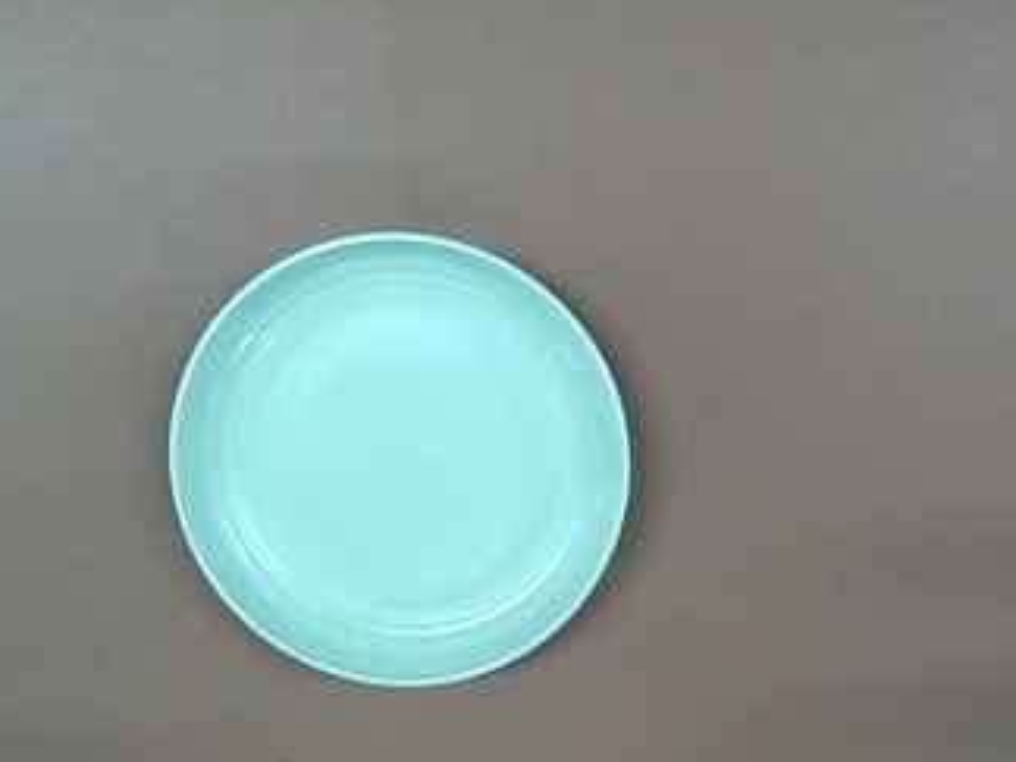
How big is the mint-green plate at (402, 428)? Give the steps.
Physical span ≈ 19.9 cm
Edges: (170, 459), (628, 459)
Span in the image = 628 - 170 = 458 px
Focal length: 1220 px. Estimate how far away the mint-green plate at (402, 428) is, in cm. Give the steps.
Depth = focal length × physical span / span in the image = 1220 × 19.9 / 458 = 53.0 cm
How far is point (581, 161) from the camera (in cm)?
52.5
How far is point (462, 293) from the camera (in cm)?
52.6
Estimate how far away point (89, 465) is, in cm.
54.9
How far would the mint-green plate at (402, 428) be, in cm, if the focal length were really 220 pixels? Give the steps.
Depth = focal length × physical span / span in the image = 220 × 19.9 / 458 = 9.6 cm
